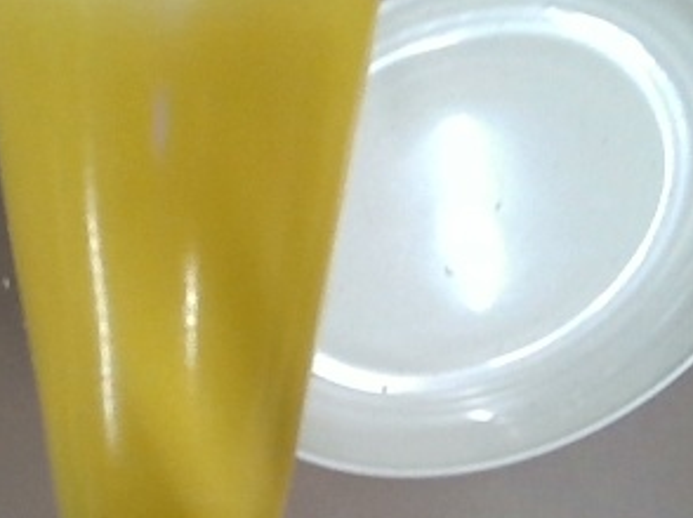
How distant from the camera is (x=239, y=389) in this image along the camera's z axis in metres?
0.096

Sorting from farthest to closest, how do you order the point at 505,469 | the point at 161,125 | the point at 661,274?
the point at 505,469, the point at 661,274, the point at 161,125

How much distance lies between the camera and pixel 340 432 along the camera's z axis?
344 millimetres

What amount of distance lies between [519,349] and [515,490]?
0.319ft

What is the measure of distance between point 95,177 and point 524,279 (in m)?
0.261

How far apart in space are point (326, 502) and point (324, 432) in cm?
6.9

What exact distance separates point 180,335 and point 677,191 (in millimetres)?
257

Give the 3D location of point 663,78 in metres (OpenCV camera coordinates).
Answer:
(0.093, -0.053, 0.287)

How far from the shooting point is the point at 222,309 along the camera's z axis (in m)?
0.092

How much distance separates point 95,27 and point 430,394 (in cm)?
28.7

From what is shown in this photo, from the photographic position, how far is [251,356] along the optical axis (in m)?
0.095

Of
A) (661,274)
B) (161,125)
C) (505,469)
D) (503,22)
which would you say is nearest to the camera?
(161,125)

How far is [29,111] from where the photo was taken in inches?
3.40

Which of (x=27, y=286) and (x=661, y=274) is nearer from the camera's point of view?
(x=27, y=286)

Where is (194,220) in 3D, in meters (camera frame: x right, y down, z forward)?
(-0.015, -0.004, 0.088)

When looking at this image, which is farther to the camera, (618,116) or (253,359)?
(618,116)

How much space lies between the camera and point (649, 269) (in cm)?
33.3

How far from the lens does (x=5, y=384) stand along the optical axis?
0.321 metres

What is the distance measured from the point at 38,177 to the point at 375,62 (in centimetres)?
18.4

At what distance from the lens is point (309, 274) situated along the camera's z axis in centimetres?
9.8

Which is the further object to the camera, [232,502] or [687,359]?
[687,359]

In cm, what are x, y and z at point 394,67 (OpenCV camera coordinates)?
(1.3, -5.4, 26.6)

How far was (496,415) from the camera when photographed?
35.9cm
